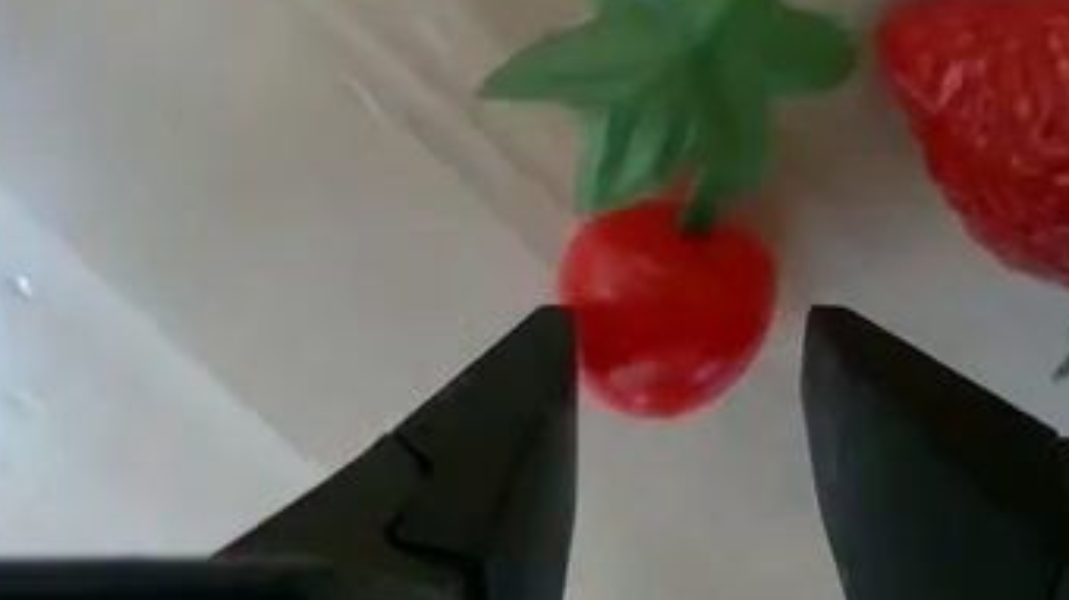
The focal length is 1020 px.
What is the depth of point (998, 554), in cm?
6.6
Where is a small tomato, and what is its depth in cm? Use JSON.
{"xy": [668, 306], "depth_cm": 11.2}
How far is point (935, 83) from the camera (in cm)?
10.3
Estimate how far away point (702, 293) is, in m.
0.113
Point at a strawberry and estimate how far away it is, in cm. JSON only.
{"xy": [1067, 120], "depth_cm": 9.5}
